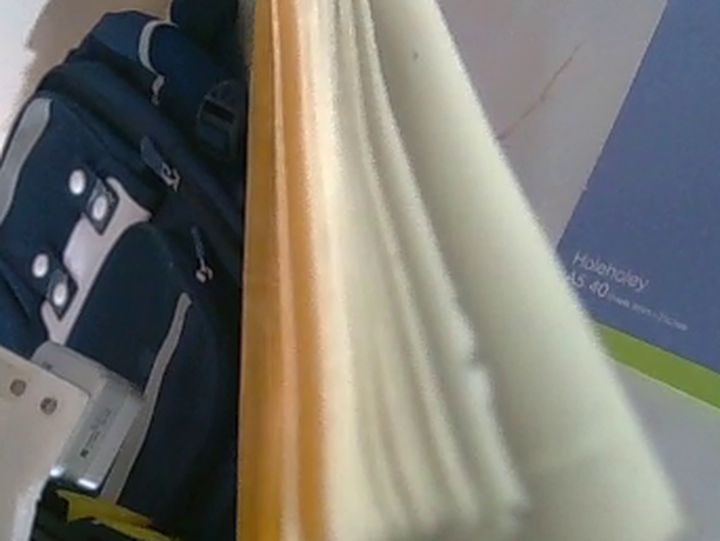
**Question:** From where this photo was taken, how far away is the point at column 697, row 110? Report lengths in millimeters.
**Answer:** 285 millimeters

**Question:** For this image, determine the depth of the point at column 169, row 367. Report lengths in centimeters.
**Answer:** 36.3 centimeters

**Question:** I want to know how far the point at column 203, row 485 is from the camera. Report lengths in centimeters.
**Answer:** 34.8 centimeters

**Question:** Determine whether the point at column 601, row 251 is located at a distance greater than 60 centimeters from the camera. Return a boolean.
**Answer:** false

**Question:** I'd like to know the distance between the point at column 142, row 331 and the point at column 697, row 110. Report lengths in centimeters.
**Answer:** 24.6 centimeters

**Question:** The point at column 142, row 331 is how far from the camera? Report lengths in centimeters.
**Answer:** 38.8 centimeters

